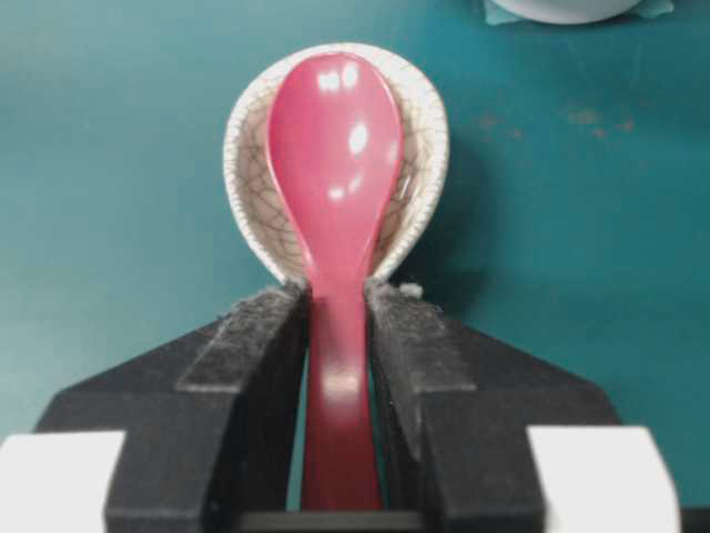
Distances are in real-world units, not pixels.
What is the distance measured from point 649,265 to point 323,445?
4.39 inches

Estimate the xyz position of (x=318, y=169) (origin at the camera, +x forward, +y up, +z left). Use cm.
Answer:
(19.7, 2.9, 0.9)

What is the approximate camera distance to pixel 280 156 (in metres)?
0.20

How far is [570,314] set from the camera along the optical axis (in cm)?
19.8

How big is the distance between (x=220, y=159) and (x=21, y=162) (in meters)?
0.07

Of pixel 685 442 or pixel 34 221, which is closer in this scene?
pixel 685 442

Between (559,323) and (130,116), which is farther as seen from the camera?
(130,116)

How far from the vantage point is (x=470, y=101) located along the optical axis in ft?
0.80

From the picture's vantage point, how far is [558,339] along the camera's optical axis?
0.19 meters

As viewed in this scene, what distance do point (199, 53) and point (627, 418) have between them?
0.19 meters

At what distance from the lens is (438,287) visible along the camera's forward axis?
0.20m

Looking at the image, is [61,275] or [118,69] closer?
[61,275]

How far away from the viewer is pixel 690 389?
0.605 feet

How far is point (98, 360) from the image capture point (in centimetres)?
19.9

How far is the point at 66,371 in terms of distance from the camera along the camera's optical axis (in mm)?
197

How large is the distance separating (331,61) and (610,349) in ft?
0.36

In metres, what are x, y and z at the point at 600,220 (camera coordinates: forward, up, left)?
(0.215, 0.017, -0.074)
